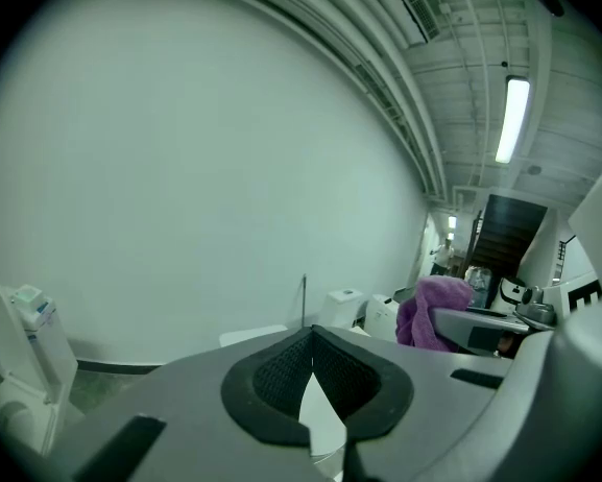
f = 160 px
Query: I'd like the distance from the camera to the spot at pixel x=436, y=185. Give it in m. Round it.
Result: 2.32 m
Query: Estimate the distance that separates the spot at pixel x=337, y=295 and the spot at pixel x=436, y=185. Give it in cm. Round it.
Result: 298 cm
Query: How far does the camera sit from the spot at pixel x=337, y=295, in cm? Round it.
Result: 108 cm
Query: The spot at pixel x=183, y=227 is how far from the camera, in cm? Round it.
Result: 70 cm
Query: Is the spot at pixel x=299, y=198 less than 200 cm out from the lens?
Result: yes
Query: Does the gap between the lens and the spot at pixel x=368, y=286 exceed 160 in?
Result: no
